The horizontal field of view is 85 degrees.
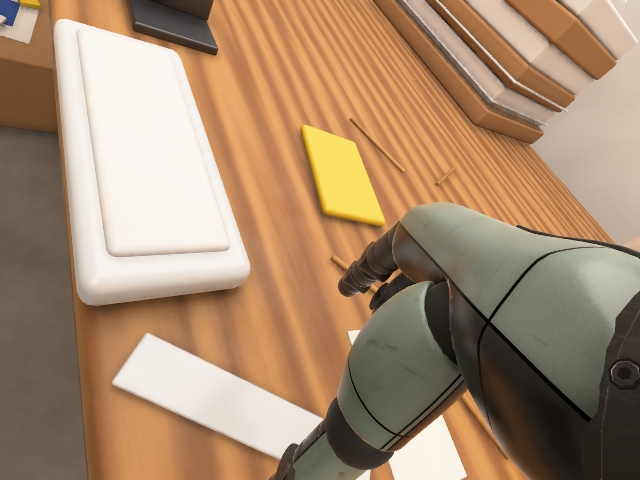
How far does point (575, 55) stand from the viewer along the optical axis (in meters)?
0.859

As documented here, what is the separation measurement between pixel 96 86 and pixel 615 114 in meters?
1.698

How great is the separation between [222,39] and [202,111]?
0.186 m

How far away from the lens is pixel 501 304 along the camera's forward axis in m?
0.066

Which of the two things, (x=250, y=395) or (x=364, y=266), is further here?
(x=250, y=395)

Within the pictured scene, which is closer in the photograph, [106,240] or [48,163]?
[106,240]

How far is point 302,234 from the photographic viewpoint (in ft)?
1.162

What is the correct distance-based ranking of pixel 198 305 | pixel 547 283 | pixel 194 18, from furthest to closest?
1. pixel 194 18
2. pixel 198 305
3. pixel 547 283

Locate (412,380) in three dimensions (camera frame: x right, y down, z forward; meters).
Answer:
(0.022, 0.034, 0.085)

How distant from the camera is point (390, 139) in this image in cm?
60.1

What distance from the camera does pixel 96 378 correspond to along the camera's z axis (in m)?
0.201

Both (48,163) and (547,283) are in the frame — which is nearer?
(547,283)

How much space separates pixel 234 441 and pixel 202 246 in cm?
12.6

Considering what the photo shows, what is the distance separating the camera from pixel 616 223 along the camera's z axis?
133.3 cm

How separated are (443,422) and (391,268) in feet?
0.708

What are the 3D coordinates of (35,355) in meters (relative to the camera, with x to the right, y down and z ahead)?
(-0.635, 0.258, 0.785)

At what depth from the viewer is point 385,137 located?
1.953 ft

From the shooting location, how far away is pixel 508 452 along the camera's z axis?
0.064 m

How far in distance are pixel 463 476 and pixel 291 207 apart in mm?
282

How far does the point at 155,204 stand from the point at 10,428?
0.787m

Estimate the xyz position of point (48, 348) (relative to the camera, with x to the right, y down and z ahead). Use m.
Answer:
(-0.621, 0.248, 0.804)

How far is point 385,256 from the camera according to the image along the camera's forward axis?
158 millimetres

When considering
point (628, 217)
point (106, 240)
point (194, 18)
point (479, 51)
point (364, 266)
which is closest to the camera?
point (364, 266)
